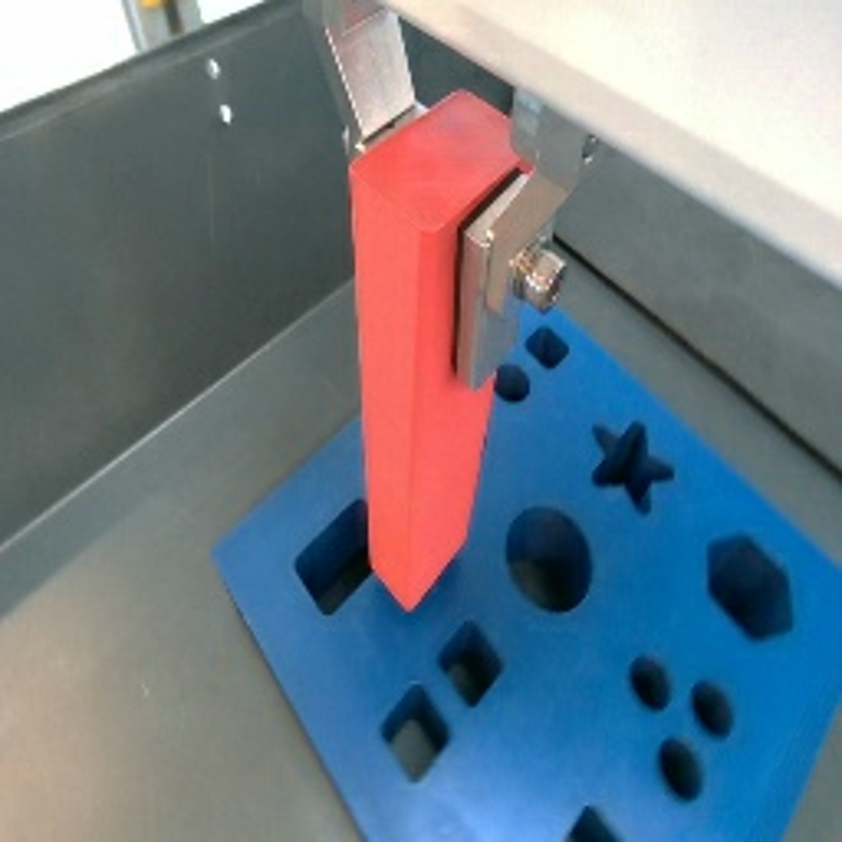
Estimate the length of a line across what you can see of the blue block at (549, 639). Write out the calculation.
Physical span ≈ 23.5 cm
Edge pixels: (330, 774), (765, 508)
Apparent span = √((765 - 330)² + (774 - 508)²) = 510 px
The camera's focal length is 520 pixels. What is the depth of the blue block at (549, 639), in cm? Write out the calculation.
Depth = focal length × physical span / apparent span = 520 × 23.5 / 510 = 24.0 cm
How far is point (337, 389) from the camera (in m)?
0.353
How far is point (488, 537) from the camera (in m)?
0.252
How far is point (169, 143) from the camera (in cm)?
28.7
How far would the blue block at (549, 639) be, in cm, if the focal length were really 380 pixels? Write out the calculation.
Depth = focal length × physical span / apparent span = 380 × 23.5 / 510 = 17.5 cm
